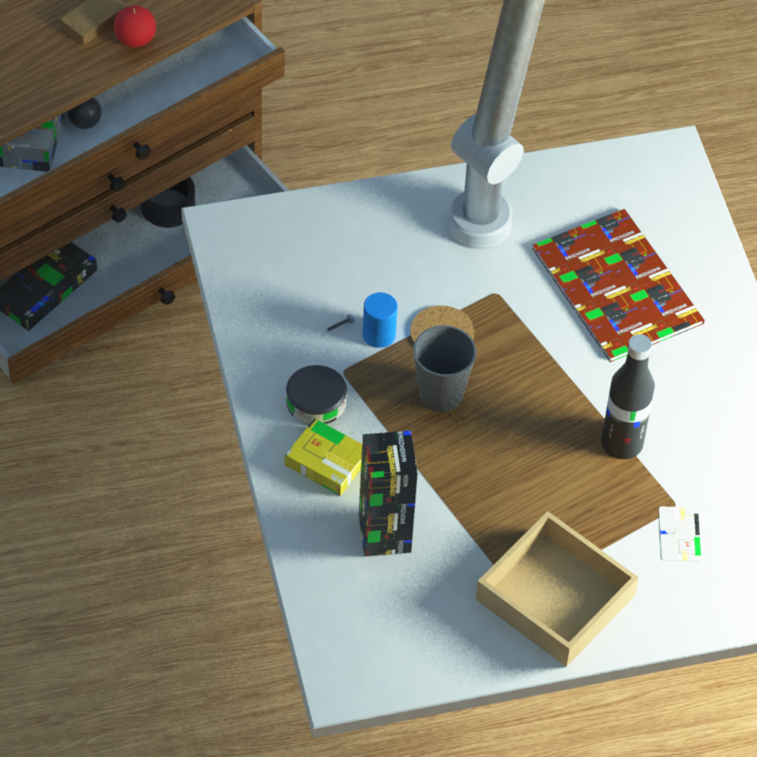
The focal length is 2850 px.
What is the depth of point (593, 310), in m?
4.102
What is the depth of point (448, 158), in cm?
521.7
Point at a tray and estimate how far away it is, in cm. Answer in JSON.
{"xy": [556, 588], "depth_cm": 383.4}
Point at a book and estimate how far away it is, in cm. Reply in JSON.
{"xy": [617, 283], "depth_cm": 413.3}
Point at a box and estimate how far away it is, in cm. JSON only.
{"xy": [325, 456], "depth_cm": 391.9}
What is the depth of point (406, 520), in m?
3.795
